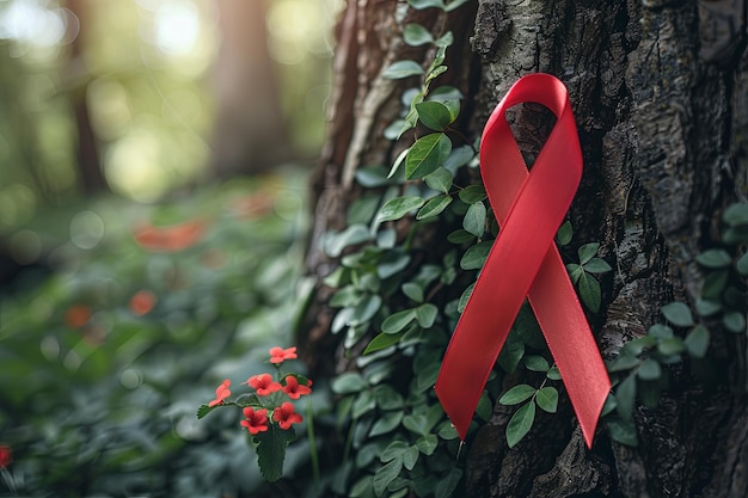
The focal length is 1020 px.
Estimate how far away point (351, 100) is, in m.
0.477
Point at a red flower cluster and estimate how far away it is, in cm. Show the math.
Location: (267, 389)
Endpoints: (240, 422), (298, 375)
Apparent size = √((298 - 240)² + (422 - 375)²) = 75 px
Actual size ≈ 3.0 cm
Depth = focal length × actual size / apparent size = 1020 × 3.0 / 75 = 40.8 cm
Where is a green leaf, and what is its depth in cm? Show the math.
Location: (273, 450)
Endpoints: (268, 480), (277, 425)
Apparent size = √((277 - 268)² + (480 - 425)²) = 56 px
Actual size ≈ 2.2 cm
Depth = focal length × actual size / apparent size = 1020 × 2.2 / 56 = 40.1 cm
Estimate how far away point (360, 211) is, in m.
0.468
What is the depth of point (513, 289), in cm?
37.5
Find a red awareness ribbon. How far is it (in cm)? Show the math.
Location: (526, 264)
Endpoints: (461, 436), (537, 74)
Apparent size = √((537 - 461)² + (436 - 74)²) = 370 px
Actual size ≈ 13.6 cm
Depth = focal length × actual size / apparent size = 1020 × 13.6 / 370 = 37.5 cm
